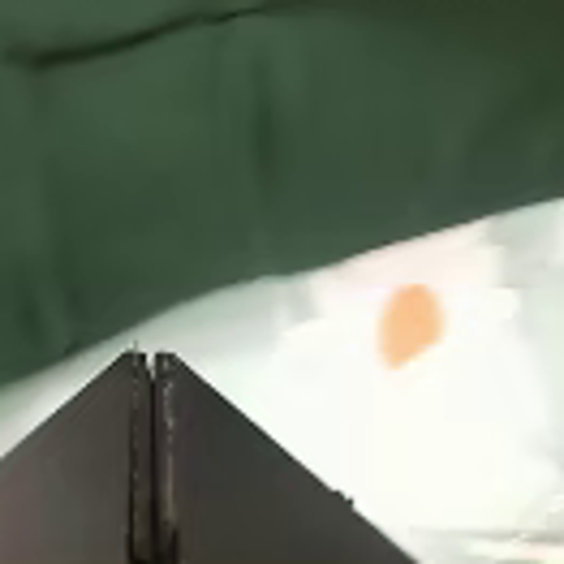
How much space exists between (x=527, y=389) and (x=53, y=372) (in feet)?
0.757

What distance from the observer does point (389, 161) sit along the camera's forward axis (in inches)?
15.34

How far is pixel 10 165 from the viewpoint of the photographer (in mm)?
306

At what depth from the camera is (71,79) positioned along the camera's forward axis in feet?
1.039

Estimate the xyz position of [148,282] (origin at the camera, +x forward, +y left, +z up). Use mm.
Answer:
(345, 45, 0)

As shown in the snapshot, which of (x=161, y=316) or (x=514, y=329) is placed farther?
(x=514, y=329)

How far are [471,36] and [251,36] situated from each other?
0.094 metres

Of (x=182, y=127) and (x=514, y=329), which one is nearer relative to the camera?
(x=182, y=127)

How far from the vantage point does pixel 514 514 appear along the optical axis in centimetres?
46.9

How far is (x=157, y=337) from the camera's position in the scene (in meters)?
0.349

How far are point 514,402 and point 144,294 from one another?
19.6 cm

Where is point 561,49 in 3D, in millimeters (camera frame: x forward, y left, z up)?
(420, -110, 92)

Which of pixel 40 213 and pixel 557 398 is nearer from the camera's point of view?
pixel 40 213

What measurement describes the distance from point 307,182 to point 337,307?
53 millimetres

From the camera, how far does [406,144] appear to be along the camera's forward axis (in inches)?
15.41

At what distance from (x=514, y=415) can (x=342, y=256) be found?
125 mm

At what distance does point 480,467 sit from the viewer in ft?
1.490

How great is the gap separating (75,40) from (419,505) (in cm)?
23.6

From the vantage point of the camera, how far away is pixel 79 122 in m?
0.319

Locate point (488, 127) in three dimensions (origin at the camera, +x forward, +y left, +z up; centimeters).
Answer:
(40.9, -8.0, 6.0)

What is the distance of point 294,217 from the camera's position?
37.6cm
